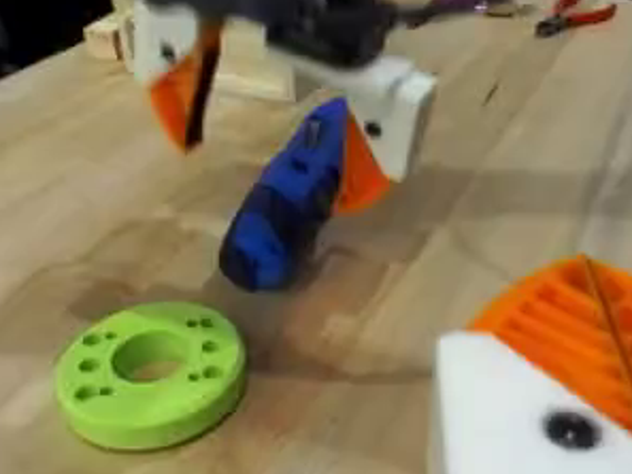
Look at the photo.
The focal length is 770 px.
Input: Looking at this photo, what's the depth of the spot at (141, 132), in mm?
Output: 640 millimetres
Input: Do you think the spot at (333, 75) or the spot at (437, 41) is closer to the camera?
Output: The spot at (333, 75)
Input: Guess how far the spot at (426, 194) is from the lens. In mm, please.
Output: 542 millimetres
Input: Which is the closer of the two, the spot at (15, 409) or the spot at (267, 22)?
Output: The spot at (267, 22)
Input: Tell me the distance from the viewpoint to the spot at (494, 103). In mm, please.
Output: 661 millimetres
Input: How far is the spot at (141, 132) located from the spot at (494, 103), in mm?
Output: 297 millimetres
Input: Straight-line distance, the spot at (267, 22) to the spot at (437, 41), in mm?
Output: 543 millimetres
